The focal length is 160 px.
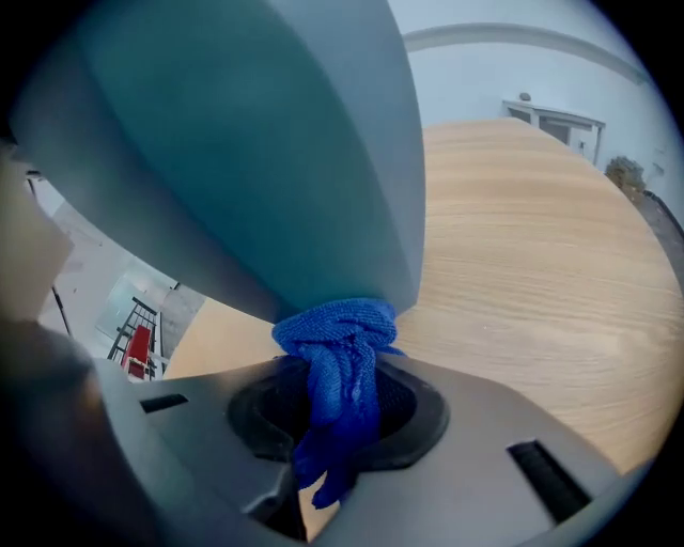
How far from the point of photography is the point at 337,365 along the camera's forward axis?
0.08 metres

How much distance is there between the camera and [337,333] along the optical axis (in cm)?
8.7

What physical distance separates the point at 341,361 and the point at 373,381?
2.0 centimetres

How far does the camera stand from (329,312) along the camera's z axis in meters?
0.09

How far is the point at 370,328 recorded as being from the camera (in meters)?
0.09

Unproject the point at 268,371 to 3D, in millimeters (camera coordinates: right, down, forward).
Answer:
(-34, 49, 69)

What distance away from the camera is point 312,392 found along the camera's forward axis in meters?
0.07

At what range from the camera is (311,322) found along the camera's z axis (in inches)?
3.57

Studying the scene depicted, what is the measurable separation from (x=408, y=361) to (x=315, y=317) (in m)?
0.06

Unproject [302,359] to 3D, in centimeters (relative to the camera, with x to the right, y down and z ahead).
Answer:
(-2.0, 5.1, 8.6)

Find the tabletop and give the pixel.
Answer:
[534, 247]

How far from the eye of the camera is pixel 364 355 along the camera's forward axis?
8.2 cm

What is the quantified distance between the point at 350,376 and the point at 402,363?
0.03 meters

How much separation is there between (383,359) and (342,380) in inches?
1.02

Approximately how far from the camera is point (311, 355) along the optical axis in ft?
0.27

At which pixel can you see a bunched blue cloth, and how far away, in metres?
(336, 359), 0.080 metres
